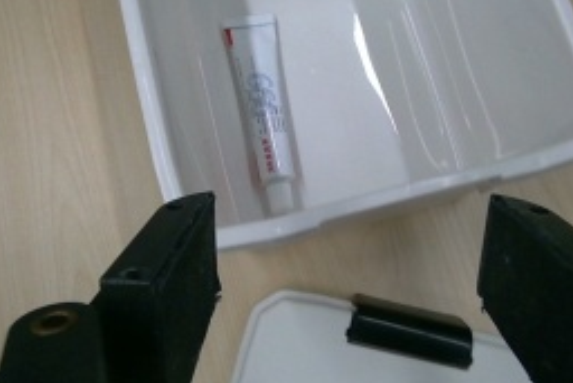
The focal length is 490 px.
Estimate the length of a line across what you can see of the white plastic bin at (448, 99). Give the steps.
True size ≈ 17.5 cm
Opposite edges: (139, 92), (568, 0)
Size in pixels = sqrt((568 - 139)^2 + (92 - 0)^2) = 439 px
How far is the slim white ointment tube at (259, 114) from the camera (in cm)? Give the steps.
True size ≈ 2.8 cm
Opposite edges: (244, 117), (286, 111)
Size in pixels = sqrt((286 - 244)^2 + (117 - 111)^2) = 42 px
Distance from the camera = focal length * true size / size in pixels = 490 * 2.8 / 42 = 32.7 cm
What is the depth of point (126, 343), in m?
0.07
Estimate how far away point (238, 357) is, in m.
0.27
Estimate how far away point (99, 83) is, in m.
0.33
